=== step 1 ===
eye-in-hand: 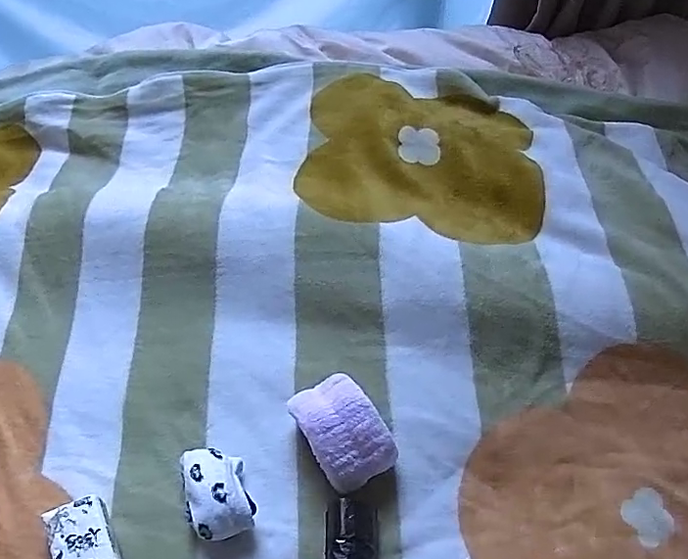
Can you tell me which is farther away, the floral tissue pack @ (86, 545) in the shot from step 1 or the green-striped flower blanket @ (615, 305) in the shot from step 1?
the green-striped flower blanket

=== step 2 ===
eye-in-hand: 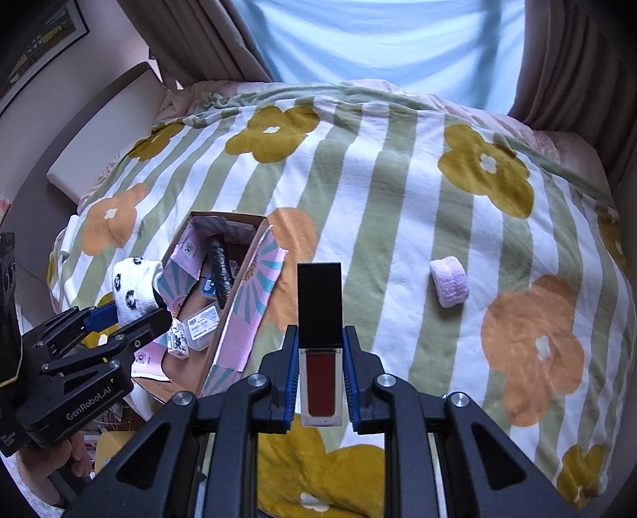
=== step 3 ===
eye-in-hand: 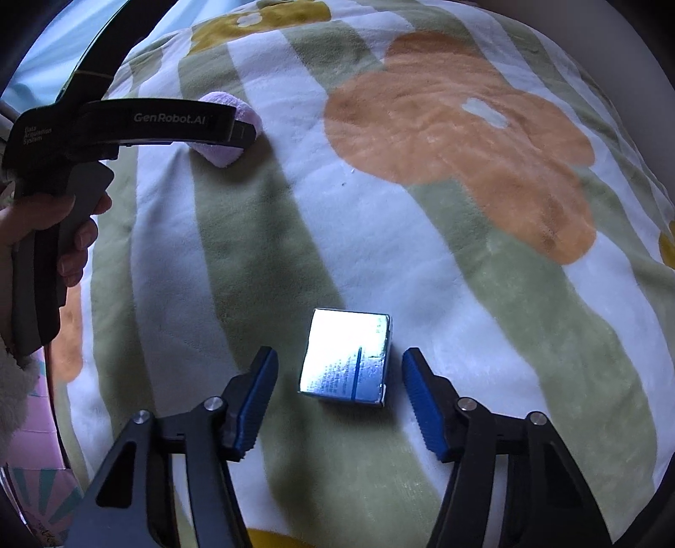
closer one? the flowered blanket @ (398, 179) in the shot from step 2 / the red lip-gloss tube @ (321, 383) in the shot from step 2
the red lip-gloss tube

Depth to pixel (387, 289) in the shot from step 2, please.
38.2 cm

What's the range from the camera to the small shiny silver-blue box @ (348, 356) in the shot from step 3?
10.3 cm

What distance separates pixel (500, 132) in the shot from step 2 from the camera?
45.5 cm

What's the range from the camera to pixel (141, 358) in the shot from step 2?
30.0 cm

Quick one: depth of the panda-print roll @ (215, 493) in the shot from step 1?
36.3 cm

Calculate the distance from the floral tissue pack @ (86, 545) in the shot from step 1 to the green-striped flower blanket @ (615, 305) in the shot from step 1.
46.4 cm

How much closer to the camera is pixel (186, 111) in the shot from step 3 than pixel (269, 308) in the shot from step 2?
29.8 cm

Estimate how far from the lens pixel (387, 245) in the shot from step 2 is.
41.1 cm

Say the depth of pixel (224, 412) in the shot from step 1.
44.0 cm

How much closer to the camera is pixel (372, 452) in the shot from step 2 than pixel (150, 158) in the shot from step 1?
35.2 cm

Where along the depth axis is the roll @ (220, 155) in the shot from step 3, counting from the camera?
15.8 cm

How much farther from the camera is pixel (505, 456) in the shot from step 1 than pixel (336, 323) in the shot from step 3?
30.8 cm

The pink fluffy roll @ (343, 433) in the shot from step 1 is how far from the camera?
38.8 cm

